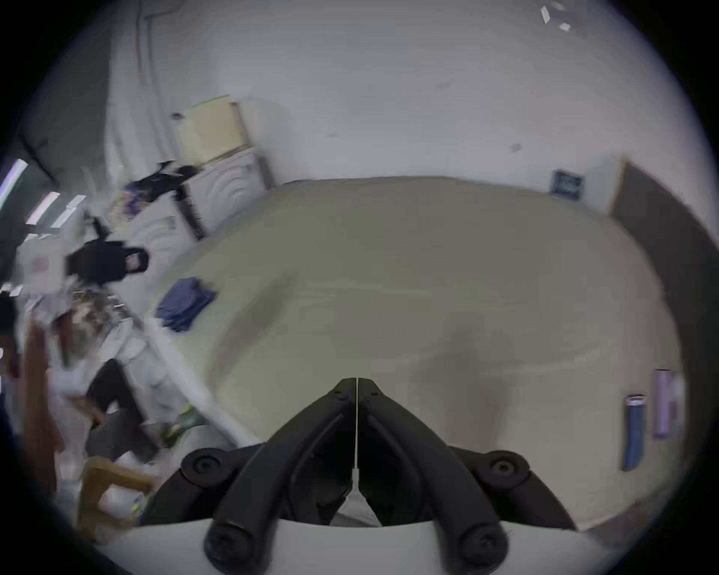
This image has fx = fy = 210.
* **the spot at pixel [284, 186] range from camera:** 128 cm
* **the spot at pixel [386, 169] depth estimate:** 104 cm
* **spatial distance the spot at pixel [421, 311] to the spot at pixel [375, 139]:** 100 cm
* **camera range gap the spot at pixel [342, 175] over the spot at pixel [375, 139]:** 23 cm
